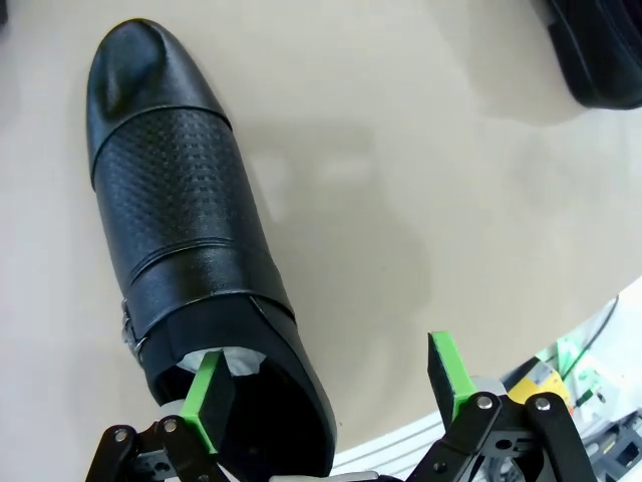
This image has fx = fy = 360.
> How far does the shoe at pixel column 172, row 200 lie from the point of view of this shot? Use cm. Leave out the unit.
15.0
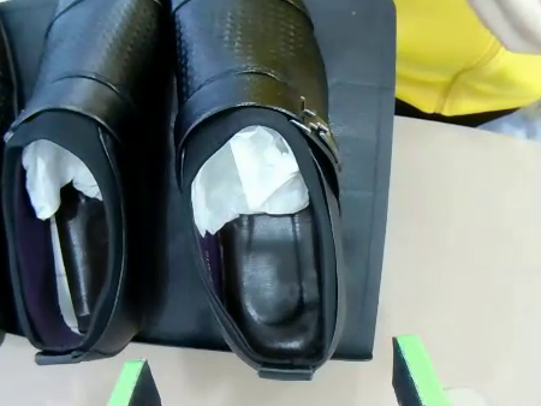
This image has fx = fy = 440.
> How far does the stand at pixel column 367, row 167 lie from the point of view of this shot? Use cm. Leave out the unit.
27.4
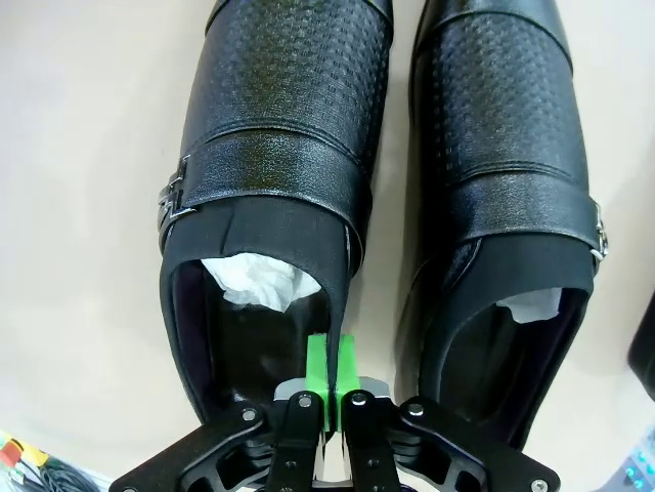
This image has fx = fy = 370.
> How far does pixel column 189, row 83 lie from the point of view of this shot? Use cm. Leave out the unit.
17.5
